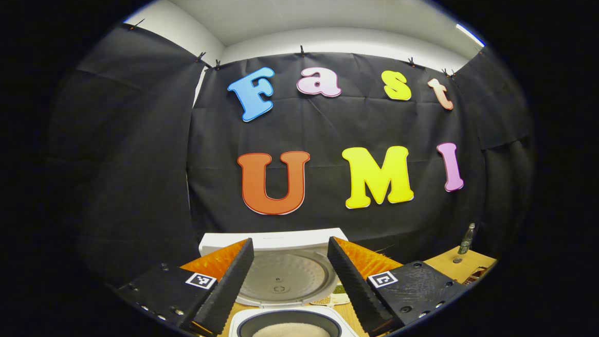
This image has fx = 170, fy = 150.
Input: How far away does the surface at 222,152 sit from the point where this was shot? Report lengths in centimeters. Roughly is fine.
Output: 71 centimeters
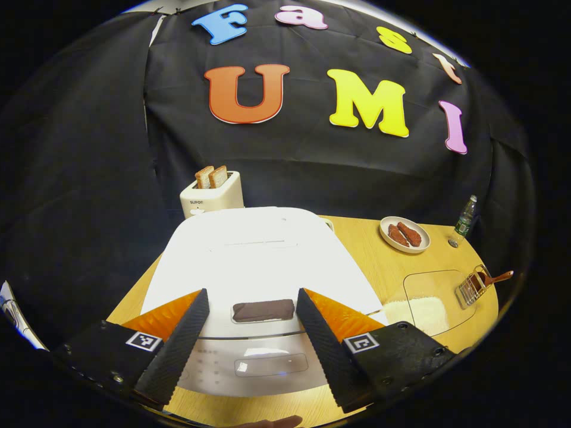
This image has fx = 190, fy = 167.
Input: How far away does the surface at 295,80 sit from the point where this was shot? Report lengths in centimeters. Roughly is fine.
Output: 54 centimeters
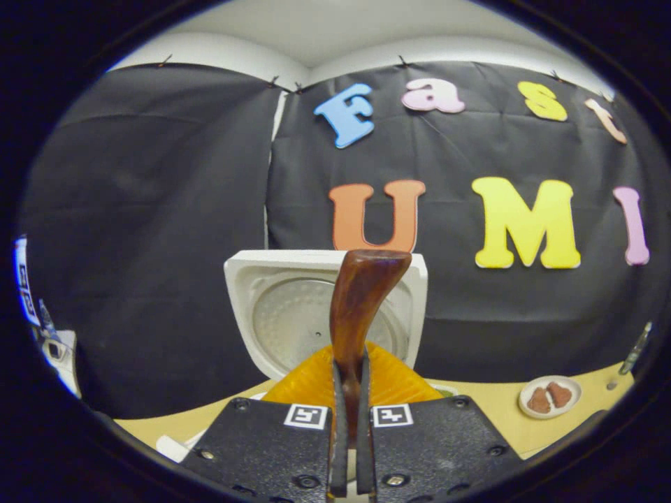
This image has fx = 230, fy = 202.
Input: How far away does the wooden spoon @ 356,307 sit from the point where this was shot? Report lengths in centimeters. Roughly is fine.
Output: 10 centimeters
